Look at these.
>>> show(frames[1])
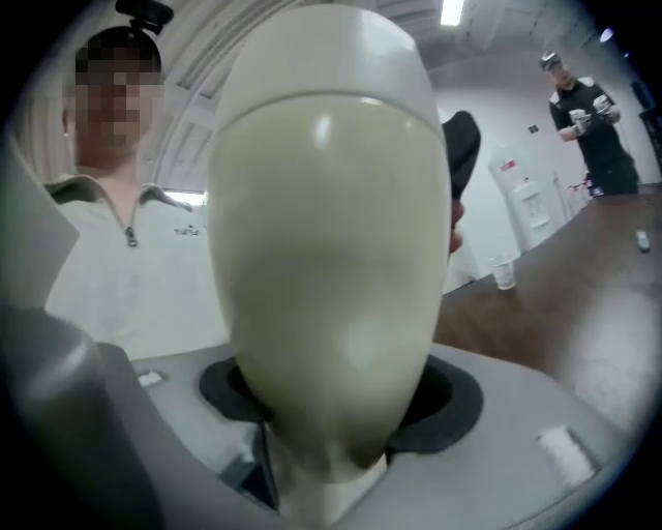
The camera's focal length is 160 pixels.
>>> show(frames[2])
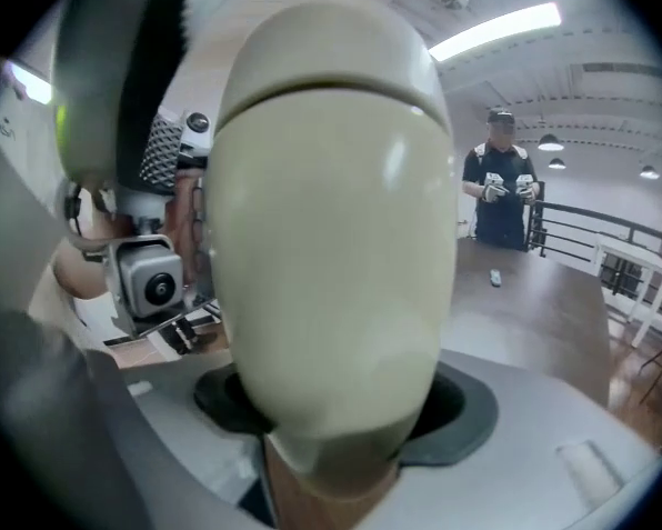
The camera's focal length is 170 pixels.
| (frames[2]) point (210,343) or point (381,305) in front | Point (381,305). |
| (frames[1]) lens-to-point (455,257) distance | 1.36 m. |
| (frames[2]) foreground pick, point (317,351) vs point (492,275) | Point (317,351). |
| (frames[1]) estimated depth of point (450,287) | 1.43 m. |
